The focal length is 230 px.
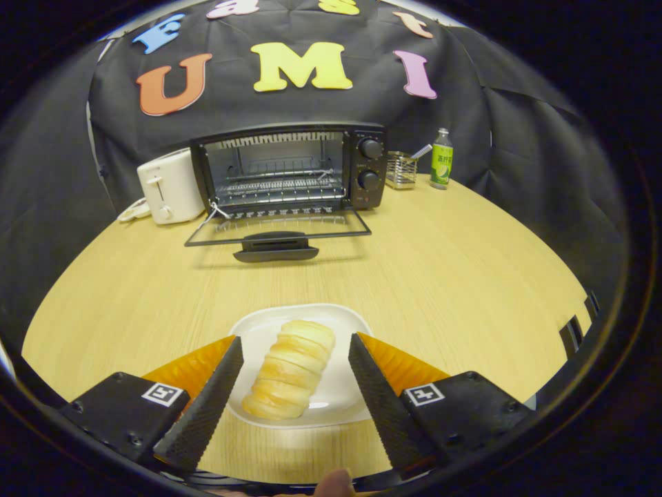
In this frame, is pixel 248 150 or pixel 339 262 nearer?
pixel 339 262

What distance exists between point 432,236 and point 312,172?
1.034 ft

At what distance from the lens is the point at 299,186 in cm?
43.1

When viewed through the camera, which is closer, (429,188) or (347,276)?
(347,276)

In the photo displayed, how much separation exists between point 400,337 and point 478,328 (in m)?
0.10

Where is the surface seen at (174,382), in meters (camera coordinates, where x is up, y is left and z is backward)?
(-0.071, 0.069, -0.066)

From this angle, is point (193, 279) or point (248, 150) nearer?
point (193, 279)

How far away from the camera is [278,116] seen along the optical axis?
24.26 inches

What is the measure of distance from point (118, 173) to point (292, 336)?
101.2cm

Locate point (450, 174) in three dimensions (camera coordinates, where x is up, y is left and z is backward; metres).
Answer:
(0.379, -0.547, -0.859)

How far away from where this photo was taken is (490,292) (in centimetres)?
24.7

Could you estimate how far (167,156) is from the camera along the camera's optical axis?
0.39 meters

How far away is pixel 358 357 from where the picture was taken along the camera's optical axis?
0.397ft

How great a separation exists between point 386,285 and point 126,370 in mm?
336

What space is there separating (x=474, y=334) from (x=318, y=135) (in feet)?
1.25

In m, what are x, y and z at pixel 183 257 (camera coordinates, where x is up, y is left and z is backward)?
(-0.014, 0.237, -0.308)

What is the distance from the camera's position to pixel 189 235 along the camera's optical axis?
36.3cm

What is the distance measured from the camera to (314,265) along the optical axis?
0.30 meters

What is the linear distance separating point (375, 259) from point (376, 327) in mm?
122

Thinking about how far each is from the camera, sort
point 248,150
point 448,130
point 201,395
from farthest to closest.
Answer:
point 448,130
point 248,150
point 201,395

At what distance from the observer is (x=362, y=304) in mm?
244

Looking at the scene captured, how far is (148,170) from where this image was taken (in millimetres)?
305

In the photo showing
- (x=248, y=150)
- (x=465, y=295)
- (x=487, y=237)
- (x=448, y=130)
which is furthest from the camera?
(x=448, y=130)
